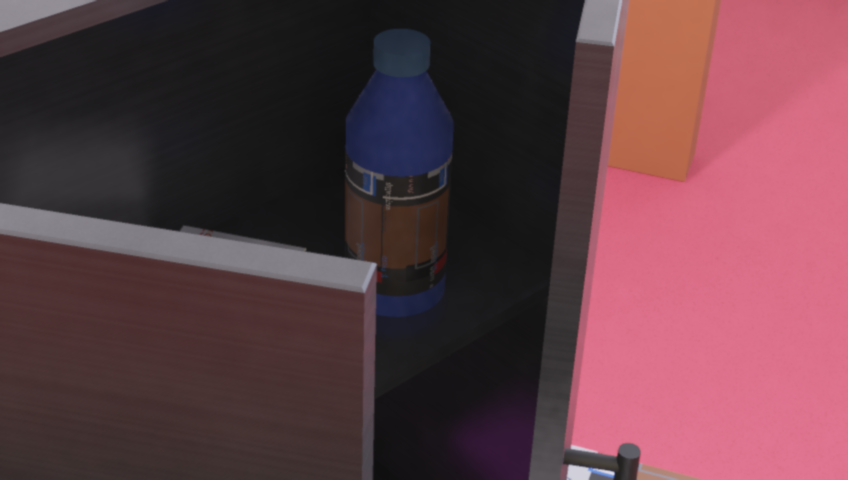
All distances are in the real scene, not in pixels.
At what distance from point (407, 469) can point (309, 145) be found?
0.297m

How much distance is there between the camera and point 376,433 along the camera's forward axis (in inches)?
43.61

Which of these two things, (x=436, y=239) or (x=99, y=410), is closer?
(x=99, y=410)

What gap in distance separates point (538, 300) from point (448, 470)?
0.238 meters

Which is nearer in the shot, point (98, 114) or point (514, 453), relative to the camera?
point (98, 114)

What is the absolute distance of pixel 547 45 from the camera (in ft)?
2.630

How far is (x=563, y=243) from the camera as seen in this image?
577 millimetres

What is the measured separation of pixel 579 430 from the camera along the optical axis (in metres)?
2.050

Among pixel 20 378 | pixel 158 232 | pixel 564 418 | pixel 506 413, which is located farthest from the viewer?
pixel 506 413

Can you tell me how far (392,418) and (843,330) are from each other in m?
1.362

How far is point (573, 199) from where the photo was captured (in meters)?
0.564

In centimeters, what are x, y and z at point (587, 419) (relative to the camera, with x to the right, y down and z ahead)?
(23.6, 25.9, 206.9)

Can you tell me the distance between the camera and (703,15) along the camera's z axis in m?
2.398

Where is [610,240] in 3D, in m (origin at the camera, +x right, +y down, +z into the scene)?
(0.317, 0.001, 2.435)

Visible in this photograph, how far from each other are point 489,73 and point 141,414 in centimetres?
44.8

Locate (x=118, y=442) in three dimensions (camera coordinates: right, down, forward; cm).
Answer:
(-9.7, 6.4, 45.5)

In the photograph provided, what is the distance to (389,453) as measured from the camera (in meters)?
1.105

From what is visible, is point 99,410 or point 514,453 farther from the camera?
point 514,453

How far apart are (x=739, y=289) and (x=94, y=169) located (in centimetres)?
168.4

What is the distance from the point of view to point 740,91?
2872mm

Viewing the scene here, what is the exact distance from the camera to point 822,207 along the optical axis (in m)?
2.540

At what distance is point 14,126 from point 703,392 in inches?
60.40

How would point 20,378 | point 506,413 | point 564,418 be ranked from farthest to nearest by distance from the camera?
point 506,413 > point 564,418 > point 20,378
